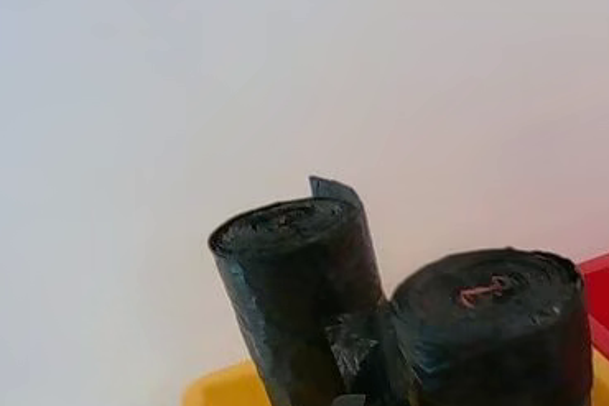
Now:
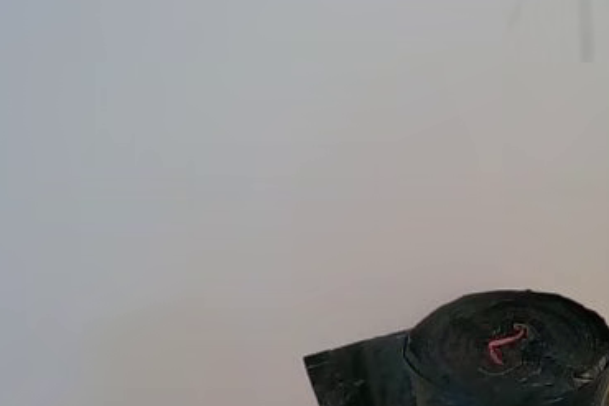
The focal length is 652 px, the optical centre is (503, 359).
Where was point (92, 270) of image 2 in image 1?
out of view
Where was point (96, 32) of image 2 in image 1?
out of view
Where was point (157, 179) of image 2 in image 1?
out of view
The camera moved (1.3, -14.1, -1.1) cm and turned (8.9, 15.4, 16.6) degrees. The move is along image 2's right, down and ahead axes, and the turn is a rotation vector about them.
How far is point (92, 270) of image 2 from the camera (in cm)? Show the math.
Same point in image 1: out of view, so can't triangulate
Depth by eye ≈ 31.7 cm
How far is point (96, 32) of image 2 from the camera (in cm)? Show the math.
Same point in image 1: out of view, so can't triangulate
Depth by eye ≈ 30.0 cm
